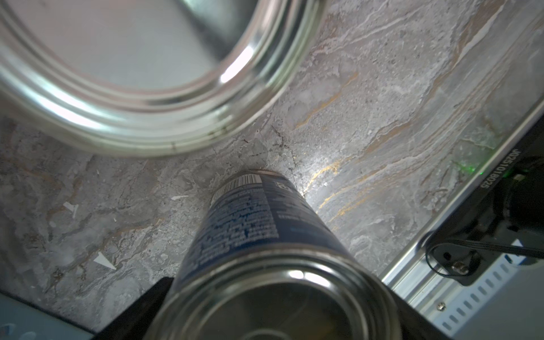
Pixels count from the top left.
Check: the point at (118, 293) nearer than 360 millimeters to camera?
yes

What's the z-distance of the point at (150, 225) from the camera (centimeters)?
16 centimeters

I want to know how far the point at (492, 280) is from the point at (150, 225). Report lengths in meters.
0.36 meters

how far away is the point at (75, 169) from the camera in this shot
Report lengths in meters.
0.14 meters

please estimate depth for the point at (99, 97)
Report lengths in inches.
5 inches

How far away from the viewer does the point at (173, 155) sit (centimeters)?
15 centimeters

